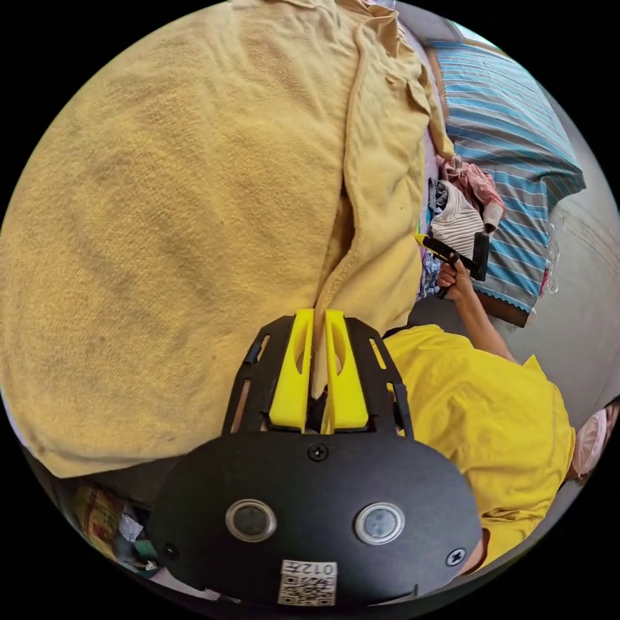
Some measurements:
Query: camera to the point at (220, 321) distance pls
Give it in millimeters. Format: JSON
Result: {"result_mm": 101}
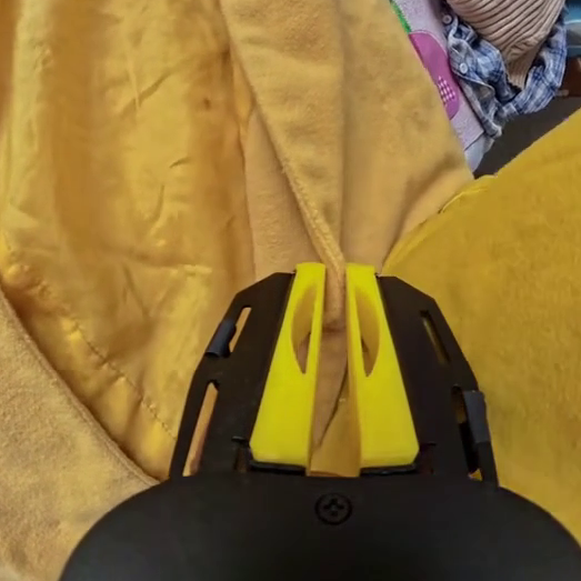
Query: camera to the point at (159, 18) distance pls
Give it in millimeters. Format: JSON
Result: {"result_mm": 118}
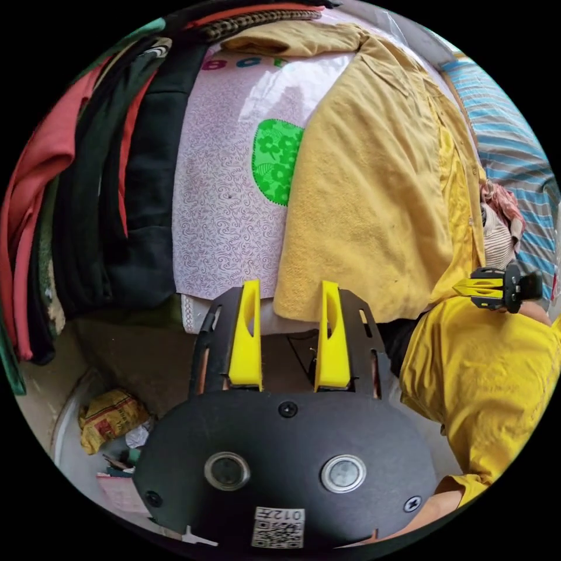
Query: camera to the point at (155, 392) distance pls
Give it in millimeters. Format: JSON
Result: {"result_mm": 916}
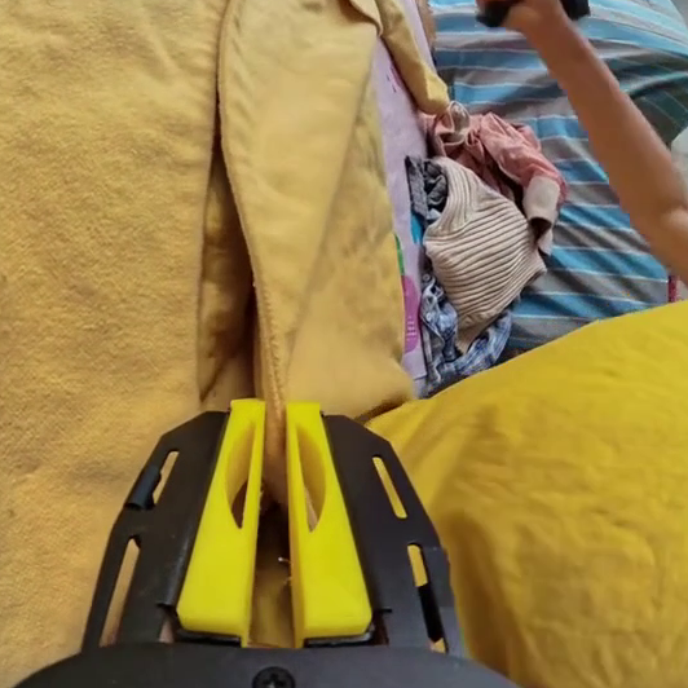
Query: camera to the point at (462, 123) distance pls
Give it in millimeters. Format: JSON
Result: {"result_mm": 733}
